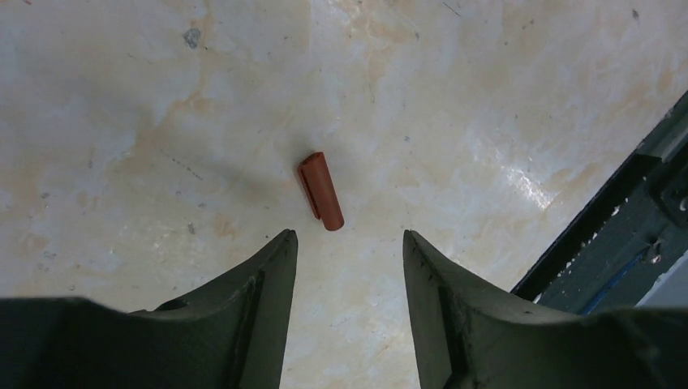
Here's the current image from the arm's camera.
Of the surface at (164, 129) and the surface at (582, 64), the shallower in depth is the surface at (164, 129).
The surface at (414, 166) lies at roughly nineteen centimetres from the camera.
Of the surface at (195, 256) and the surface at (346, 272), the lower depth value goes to the surface at (195, 256).
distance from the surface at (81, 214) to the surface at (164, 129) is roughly five centimetres
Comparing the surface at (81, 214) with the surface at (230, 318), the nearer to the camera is the surface at (230, 318).
